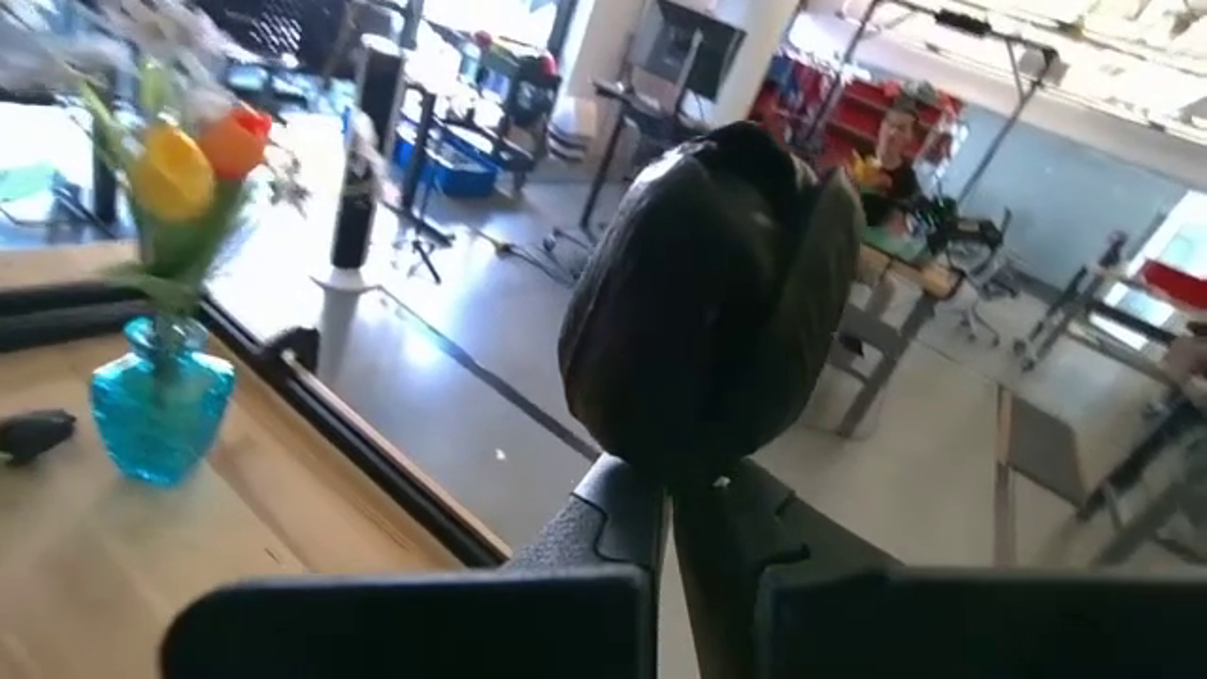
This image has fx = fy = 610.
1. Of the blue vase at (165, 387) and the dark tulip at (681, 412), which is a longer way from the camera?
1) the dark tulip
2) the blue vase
2) the blue vase
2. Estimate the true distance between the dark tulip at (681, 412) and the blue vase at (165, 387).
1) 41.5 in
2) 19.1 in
2) 19.1 in
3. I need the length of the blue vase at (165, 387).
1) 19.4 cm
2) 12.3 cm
2) 12.3 cm
